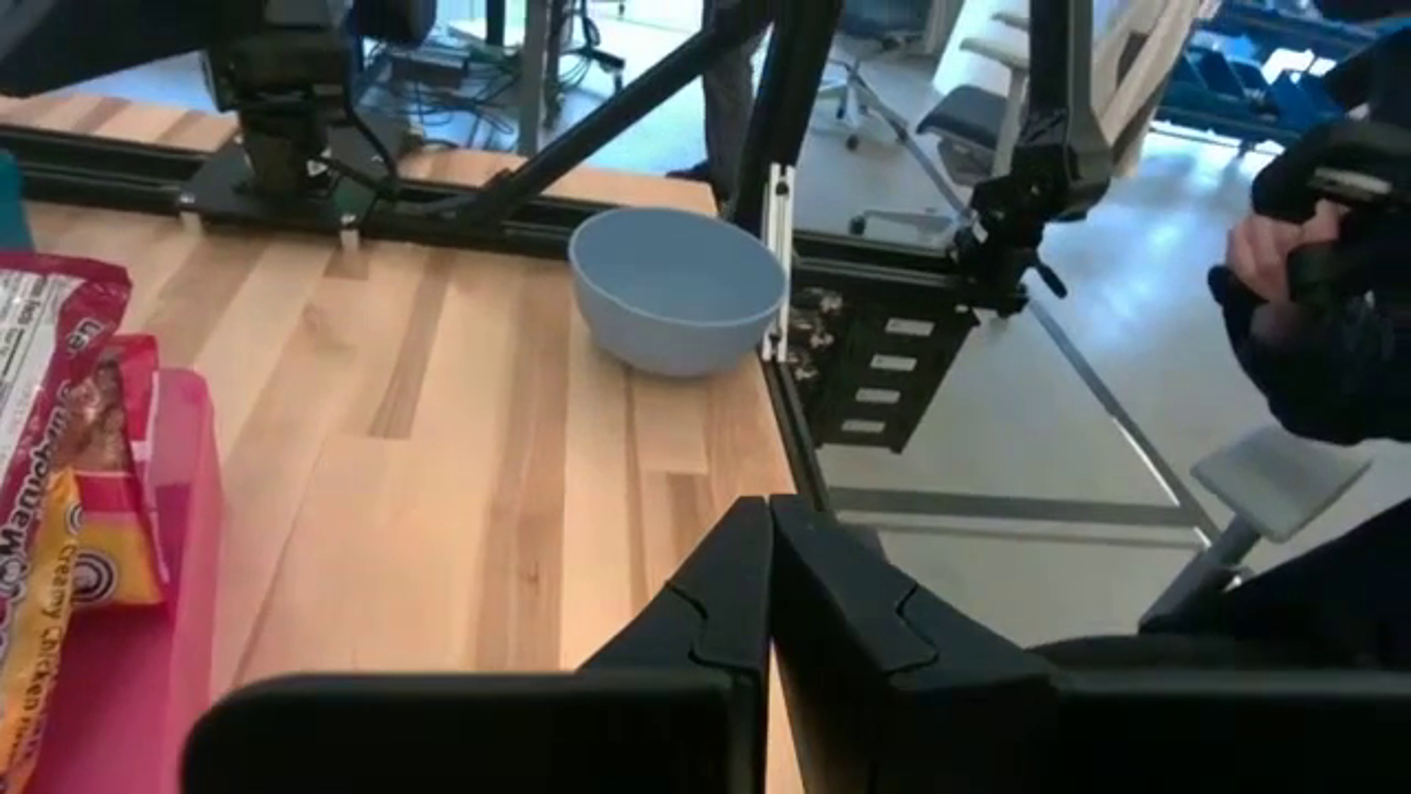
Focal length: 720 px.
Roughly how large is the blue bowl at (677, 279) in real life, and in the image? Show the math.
Physical size ≈ 14.1 cm
Edges: (576, 288), (783, 299)
Size in pixels = √((783 − 576)² + (299 − 288)²) = 207 px
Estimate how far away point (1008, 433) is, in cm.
199.9
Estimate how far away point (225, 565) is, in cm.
33.3
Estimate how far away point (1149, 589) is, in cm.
164.7
